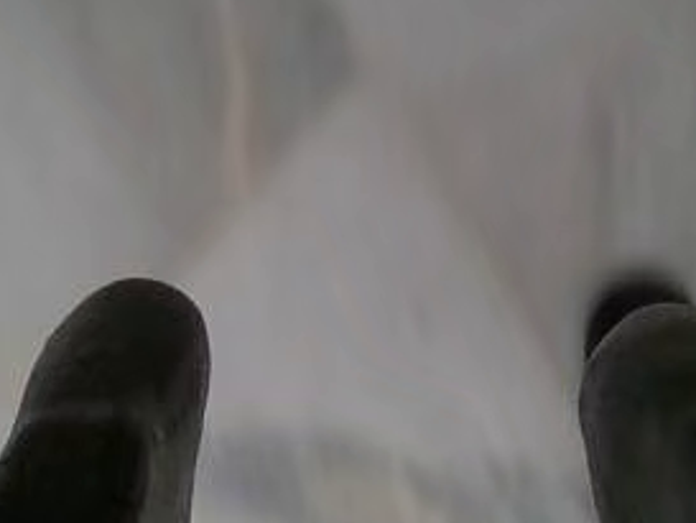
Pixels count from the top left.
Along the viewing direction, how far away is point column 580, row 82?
Somewhere near 629 mm.
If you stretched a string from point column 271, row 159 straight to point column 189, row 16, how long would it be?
About 106 mm apart.
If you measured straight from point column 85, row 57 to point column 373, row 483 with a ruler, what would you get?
I get 333 mm.
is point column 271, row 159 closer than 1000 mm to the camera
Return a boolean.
true
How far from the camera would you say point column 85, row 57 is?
It's about 679 mm away.
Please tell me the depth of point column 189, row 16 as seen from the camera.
The camera is 664 mm from point column 189, row 16.
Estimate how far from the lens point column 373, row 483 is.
Its depth is about 648 mm.
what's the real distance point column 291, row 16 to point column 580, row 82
Best guess: 182 mm.
